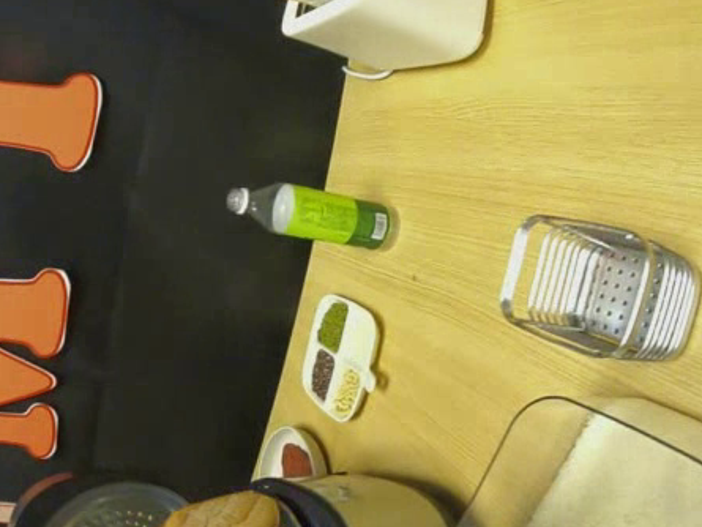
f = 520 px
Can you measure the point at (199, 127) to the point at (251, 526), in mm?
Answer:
About 734 mm
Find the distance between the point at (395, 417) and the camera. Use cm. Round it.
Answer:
About 58 cm
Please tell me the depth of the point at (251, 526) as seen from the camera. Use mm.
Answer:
About 106 mm
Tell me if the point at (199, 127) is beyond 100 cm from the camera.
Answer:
No
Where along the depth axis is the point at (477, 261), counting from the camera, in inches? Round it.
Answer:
About 20 in
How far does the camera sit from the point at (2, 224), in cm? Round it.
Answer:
About 61 cm
